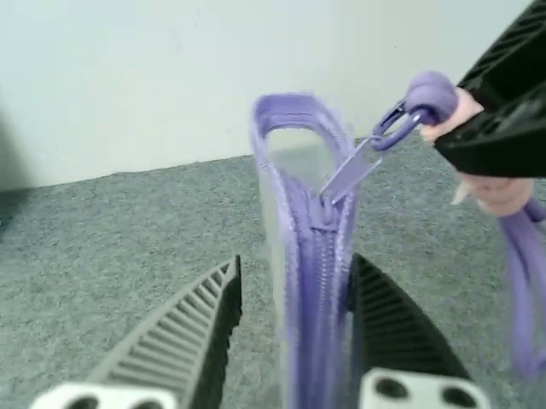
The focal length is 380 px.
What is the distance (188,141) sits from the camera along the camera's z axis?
530 millimetres

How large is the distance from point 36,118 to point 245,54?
26.5cm

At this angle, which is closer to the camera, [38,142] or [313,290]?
[313,290]

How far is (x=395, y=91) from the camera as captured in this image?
560 mm

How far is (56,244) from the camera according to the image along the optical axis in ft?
1.397

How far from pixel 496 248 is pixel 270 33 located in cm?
35.3

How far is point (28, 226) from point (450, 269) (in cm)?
46.4

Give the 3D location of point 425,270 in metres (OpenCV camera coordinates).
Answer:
(0.149, 0.064, 0.374)

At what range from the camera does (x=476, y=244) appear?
399 millimetres

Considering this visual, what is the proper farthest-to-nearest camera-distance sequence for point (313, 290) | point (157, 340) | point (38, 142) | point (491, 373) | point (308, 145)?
point (308, 145), point (38, 142), point (491, 373), point (313, 290), point (157, 340)

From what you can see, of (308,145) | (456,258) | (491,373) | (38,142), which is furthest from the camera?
(308,145)

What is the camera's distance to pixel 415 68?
54.4 cm

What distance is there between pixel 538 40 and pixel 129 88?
0.453m

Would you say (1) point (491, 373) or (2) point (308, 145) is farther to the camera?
(2) point (308, 145)

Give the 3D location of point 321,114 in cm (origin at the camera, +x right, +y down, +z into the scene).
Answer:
(2.5, -4.5, 19.2)

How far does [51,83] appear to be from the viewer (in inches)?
17.67

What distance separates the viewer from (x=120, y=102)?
0.480 m

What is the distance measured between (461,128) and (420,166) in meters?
0.441

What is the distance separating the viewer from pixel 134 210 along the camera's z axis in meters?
0.467

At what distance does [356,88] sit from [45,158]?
16.76 inches

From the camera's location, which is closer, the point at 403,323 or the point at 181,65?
the point at 403,323

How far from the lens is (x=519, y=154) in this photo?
9.0 cm

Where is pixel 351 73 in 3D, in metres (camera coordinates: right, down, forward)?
(0.111, -0.179, 0.529)
